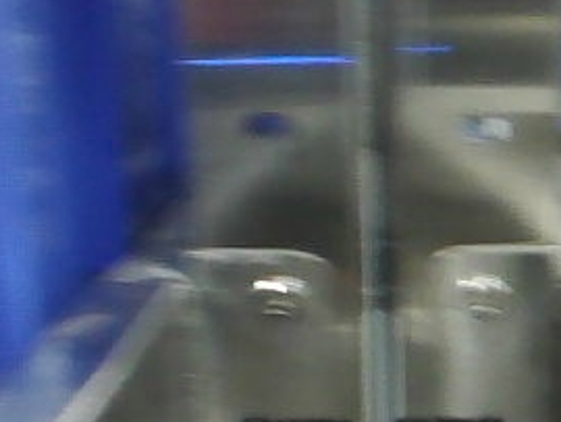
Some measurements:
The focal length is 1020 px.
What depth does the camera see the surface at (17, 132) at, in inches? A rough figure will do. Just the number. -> 9
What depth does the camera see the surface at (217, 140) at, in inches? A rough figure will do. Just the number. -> 11
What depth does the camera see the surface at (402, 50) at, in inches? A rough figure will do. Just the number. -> 11
